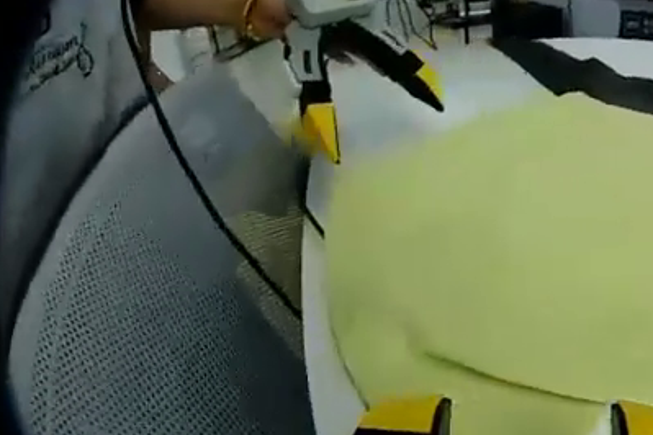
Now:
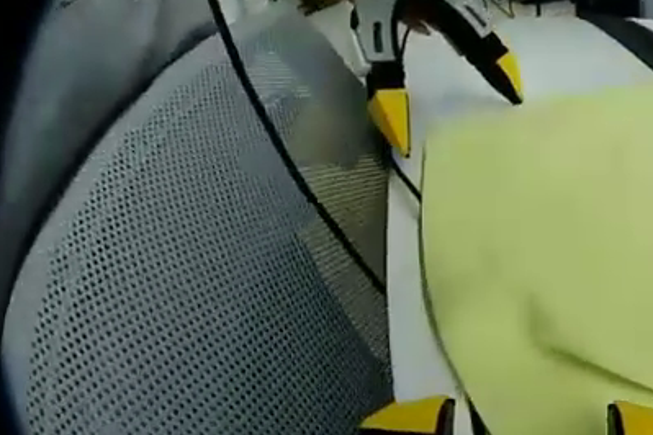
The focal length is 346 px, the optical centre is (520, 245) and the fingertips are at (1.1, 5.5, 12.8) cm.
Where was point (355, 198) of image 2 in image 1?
[275, 241]
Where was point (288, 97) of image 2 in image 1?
[216, 156]
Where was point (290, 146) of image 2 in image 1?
[218, 200]
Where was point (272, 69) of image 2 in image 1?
[202, 132]
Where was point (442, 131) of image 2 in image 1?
[348, 172]
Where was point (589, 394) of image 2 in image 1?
[493, 403]
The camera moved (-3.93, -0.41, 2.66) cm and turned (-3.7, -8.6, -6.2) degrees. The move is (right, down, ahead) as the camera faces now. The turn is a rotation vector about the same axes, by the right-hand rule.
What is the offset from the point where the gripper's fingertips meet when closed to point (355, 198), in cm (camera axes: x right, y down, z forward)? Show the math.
In image 1: (275, 241)
Lens distortion: too large to triangulate
Estimated depth ≈ 20.3 cm
Right of the camera ≈ -10.5 cm
Down from the camera ≈ -3.0 cm
From the fingertips = (right, down, depth) - fingertips = (-10.5, -3.0, 20.3) - (1.1, 5.5, 12.8) = (-11.6, -8.5, 7.5) cm
Between the fingers? no
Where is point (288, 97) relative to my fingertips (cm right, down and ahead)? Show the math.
In image 1: (216, 156)
Lens distortion: too large to triangulate
Estimated depth ≈ 16.9 cm
Right of the camera ≈ -14.7 cm
Down from the camera ≈ -9.4 cm
From the fingertips = (right, down, depth) - fingertips = (-14.7, -9.4, 16.9) - (1.1, 5.5, 12.8) = (-15.8, -14.9, 4.1) cm
Between the fingers? no
